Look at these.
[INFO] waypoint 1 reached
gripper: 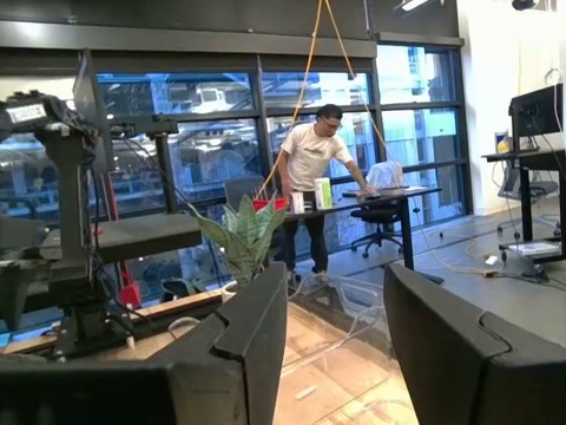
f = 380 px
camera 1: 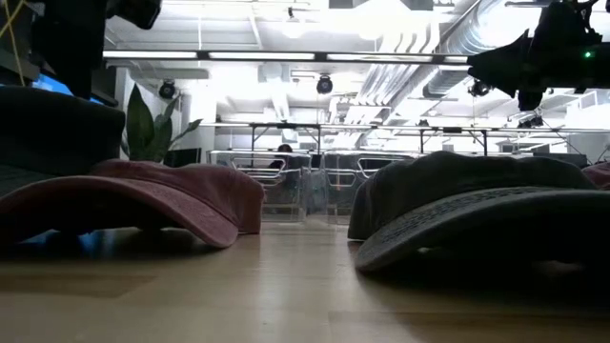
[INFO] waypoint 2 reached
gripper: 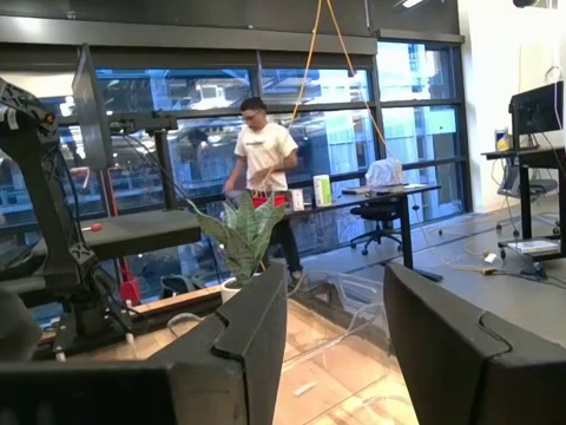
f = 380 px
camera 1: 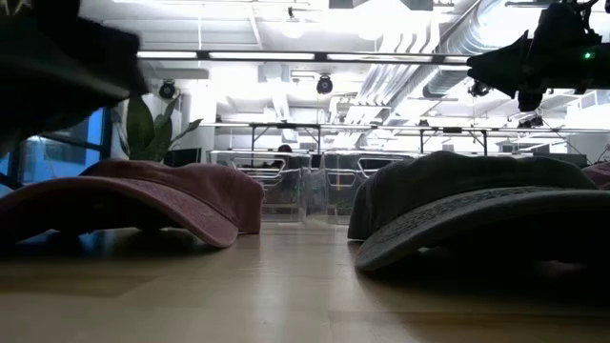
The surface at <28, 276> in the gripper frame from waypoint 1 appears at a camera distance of 0.48 metres.
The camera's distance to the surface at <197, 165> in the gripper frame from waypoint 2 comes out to 4.02 metres.
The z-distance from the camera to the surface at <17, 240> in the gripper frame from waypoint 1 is 0.46 metres.
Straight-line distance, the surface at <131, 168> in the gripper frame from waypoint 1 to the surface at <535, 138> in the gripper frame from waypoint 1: 3.56 metres.
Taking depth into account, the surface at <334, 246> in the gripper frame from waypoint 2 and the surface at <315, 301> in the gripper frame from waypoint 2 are 3.83 metres apart.
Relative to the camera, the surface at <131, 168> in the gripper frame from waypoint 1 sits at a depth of 3.62 metres.
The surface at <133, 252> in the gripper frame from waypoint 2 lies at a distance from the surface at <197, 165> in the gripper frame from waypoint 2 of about 3.06 metres.
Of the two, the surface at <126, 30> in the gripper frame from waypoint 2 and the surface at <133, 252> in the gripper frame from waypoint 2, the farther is the surface at <126, 30> in the gripper frame from waypoint 2.
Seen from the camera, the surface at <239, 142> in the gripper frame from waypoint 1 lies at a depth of 4.19 metres.
